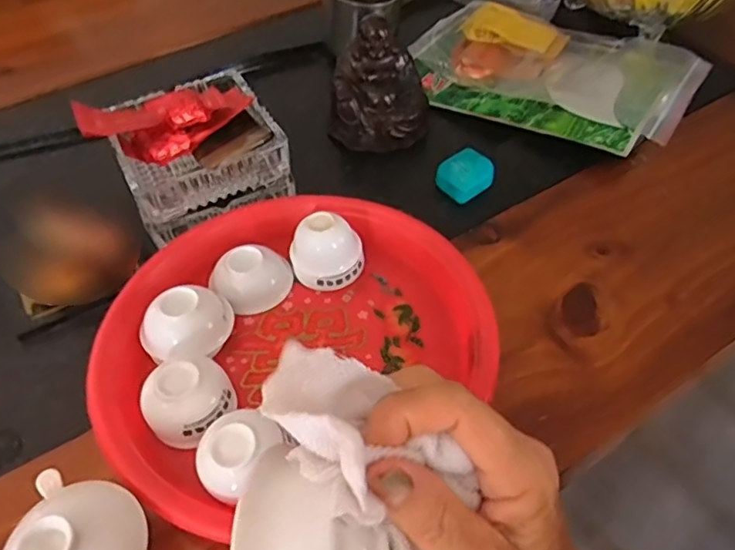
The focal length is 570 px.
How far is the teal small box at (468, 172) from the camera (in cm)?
49.9
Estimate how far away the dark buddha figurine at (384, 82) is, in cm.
52.7
